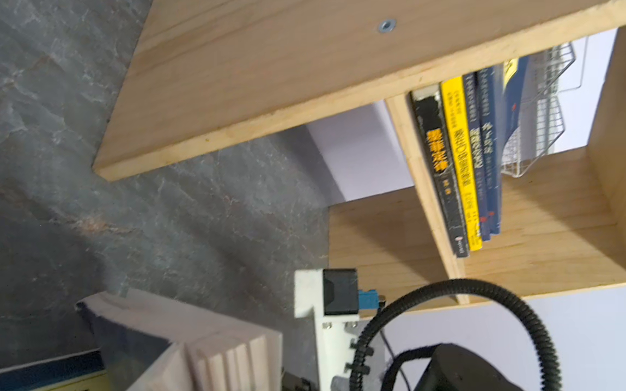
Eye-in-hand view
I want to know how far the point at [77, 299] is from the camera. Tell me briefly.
The point at [77, 299] sits 24.0 cm from the camera.

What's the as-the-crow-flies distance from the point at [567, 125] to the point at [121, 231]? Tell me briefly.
The point at [121, 231] lies at a distance from the point at [567, 125] of about 65.3 cm.

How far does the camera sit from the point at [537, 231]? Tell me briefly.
The point at [537, 231] is at a depth of 48.0 cm.

